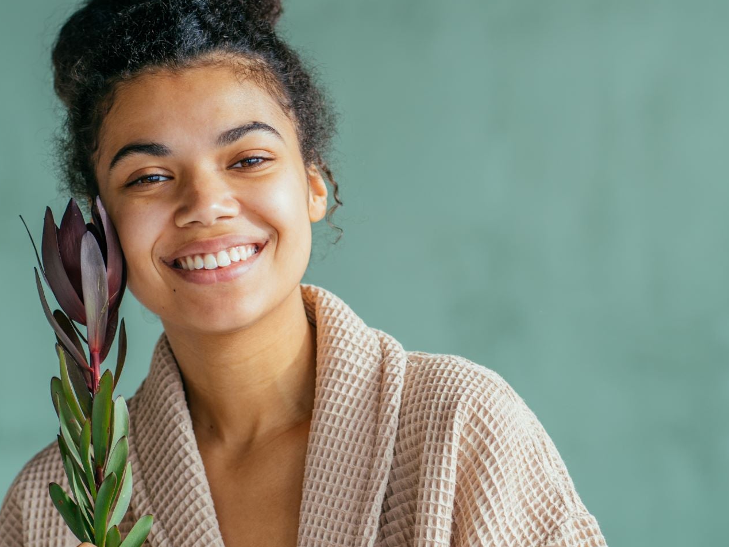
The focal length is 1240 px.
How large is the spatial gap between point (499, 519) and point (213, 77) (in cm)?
47

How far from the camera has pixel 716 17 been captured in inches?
120

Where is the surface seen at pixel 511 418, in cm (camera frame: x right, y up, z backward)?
(13, -13, -111)

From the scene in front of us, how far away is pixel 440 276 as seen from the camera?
3278 millimetres

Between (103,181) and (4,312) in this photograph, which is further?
(4,312)

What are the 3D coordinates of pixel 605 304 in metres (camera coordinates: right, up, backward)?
(0.62, -0.08, -3.16)

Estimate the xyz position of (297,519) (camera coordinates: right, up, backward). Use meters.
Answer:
(-0.06, -0.24, -1.19)

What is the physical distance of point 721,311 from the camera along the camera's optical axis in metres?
3.08

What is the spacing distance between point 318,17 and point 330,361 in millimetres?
2290

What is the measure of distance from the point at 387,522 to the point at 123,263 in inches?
13.2

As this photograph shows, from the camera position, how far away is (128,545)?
96 cm

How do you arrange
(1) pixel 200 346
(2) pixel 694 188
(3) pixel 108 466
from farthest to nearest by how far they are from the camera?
(2) pixel 694 188 > (1) pixel 200 346 > (3) pixel 108 466

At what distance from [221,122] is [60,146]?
0.27 metres

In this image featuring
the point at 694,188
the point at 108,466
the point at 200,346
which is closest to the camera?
the point at 108,466

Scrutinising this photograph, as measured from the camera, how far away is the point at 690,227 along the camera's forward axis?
10.1ft

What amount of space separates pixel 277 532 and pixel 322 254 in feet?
1.31

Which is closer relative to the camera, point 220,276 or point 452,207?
point 220,276

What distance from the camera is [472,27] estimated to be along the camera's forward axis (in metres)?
3.24

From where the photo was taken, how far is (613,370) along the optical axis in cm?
317

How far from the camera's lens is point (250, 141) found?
1.13 m

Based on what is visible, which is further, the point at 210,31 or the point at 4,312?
the point at 4,312

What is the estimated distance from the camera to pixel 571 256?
3.18 meters

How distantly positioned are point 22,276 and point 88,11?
2.33 metres
